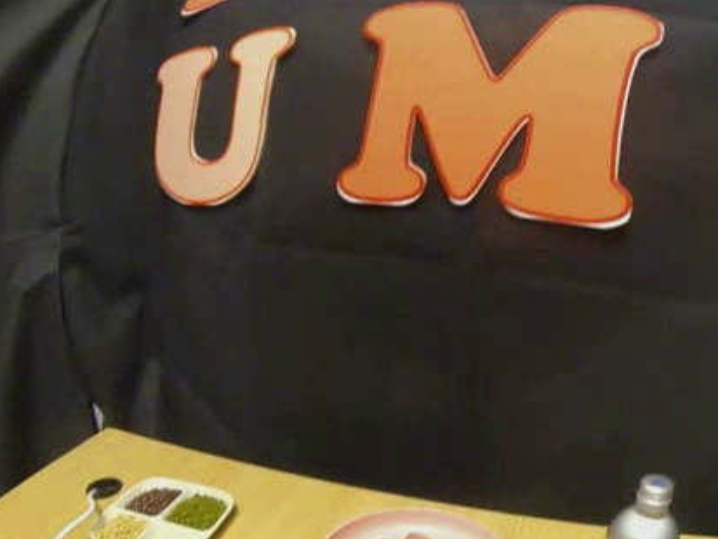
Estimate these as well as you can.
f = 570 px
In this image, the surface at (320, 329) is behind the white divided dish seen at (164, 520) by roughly 22.3 centimetres.
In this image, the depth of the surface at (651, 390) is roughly 57.6 centimetres.
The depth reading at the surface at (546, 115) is 60.8 centimetres.
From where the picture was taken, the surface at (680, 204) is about 54.6 centimetres away.
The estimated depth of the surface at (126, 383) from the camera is 114.5 centimetres.
